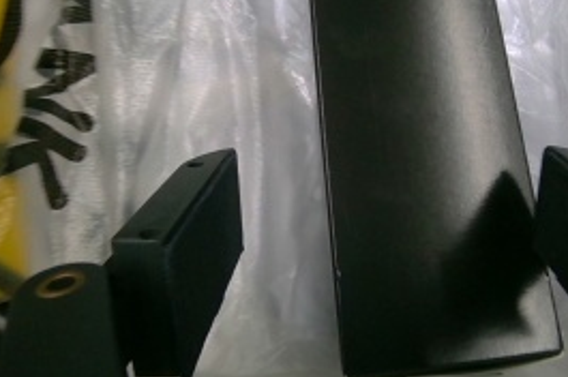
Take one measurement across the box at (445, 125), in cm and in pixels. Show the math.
True size ≈ 4.8 cm
Edges: (321, 137), (517, 119)
Apparent size = √((517 - 321)² + (137 - 119)²) = 197 px
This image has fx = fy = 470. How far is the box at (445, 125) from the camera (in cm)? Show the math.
Depth = focal length × true size / apparent size = 470 × 4.8 / 197 = 11.5 cm
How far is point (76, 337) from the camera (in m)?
0.054
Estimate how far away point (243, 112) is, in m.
0.155
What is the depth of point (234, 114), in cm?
15.4
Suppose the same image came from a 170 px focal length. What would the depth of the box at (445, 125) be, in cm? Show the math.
Depth = focal length × true size / apparent size = 170 × 4.8 / 197 = 4.1 cm
